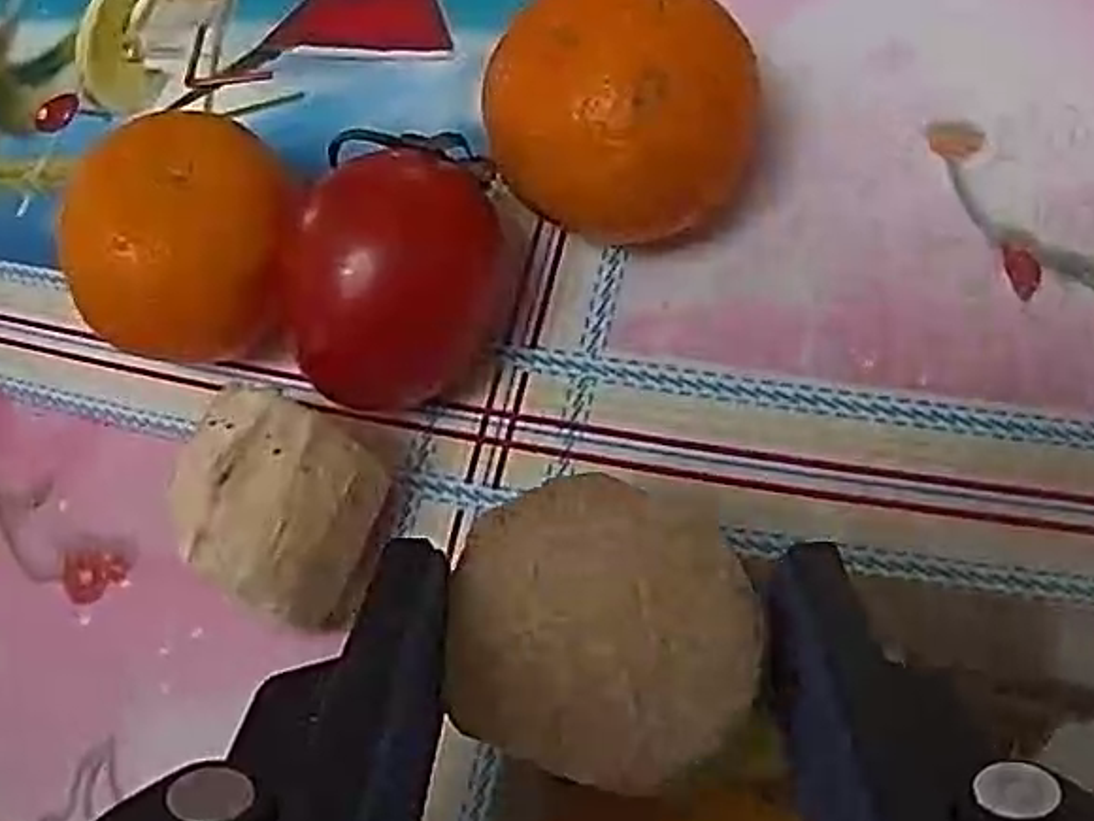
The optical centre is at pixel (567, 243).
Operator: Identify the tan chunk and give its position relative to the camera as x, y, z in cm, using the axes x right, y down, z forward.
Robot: (-3.6, 2.7, 12.7)
